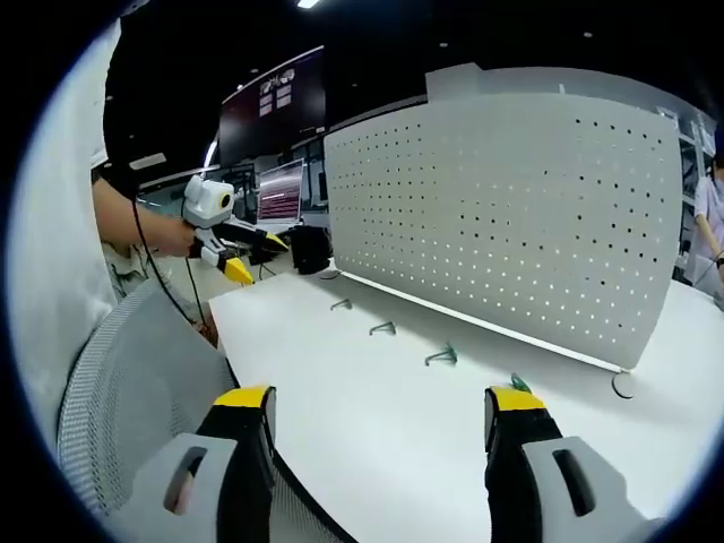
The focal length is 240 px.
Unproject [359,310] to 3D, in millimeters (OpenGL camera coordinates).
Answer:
(-32, -62, -461)

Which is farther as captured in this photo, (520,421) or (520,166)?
(520,166)

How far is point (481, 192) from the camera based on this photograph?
311 millimetres

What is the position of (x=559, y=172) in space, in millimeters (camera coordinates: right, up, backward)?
(234, 135, -215)

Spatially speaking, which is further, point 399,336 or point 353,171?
point 353,171

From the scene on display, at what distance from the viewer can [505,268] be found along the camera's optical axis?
32.1cm

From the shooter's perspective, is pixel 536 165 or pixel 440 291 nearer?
pixel 536 165

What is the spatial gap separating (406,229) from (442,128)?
196mm

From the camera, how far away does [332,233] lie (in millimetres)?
625

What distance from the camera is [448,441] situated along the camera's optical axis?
19.3 centimetres

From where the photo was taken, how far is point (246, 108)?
26.75 inches

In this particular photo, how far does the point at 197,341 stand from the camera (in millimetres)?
278

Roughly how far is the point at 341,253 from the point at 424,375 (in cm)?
41.3

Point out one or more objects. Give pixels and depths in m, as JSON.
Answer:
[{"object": "dark wall screen", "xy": [272, 108], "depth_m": 0.644}]

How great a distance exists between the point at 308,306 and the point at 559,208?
0.482 metres

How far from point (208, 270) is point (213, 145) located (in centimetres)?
276.8

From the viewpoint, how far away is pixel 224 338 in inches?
14.76

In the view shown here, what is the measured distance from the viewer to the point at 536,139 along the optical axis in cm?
22.0
